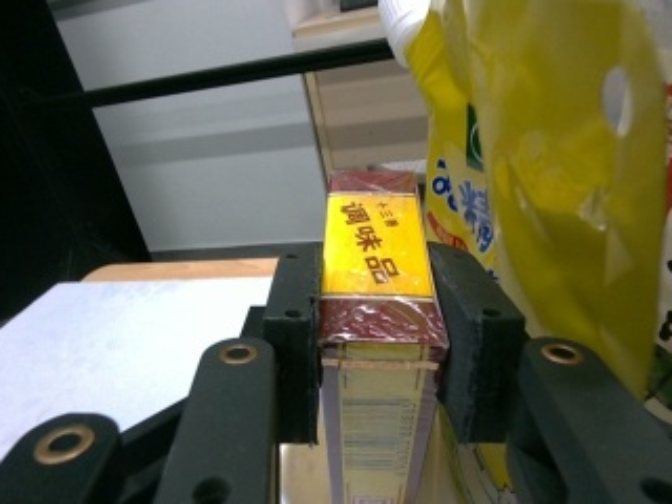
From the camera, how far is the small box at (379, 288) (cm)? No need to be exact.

~9 cm

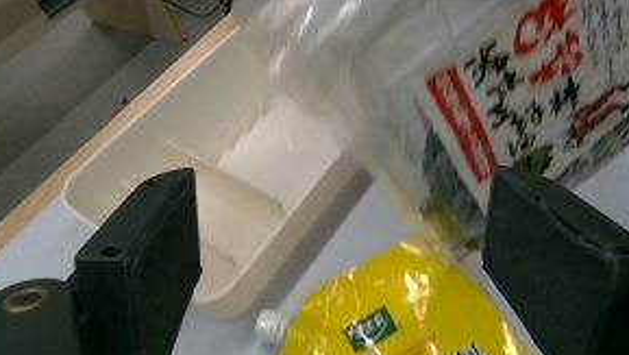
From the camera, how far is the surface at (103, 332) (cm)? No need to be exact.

~7 cm

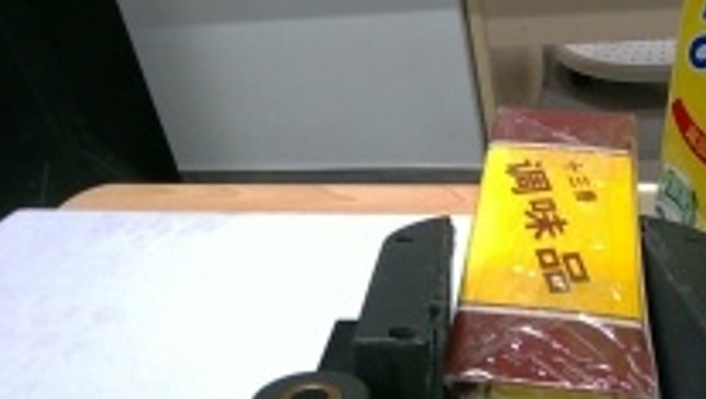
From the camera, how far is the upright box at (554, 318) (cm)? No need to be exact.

~9 cm

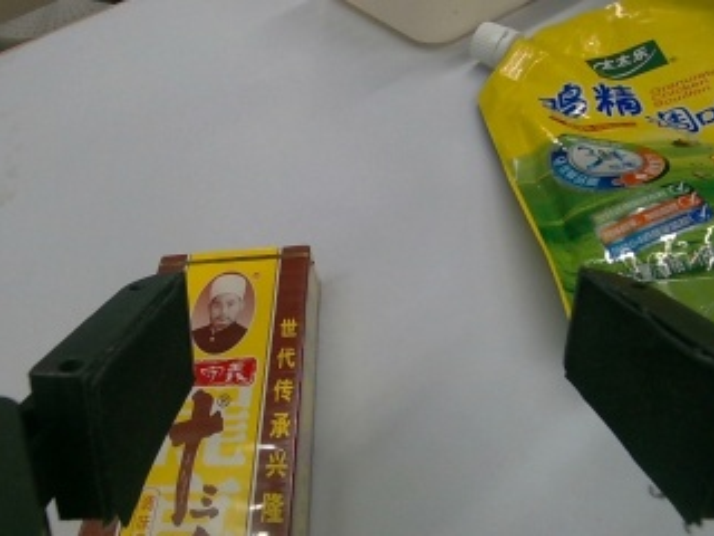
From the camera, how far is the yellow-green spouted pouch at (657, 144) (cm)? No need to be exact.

~20 cm

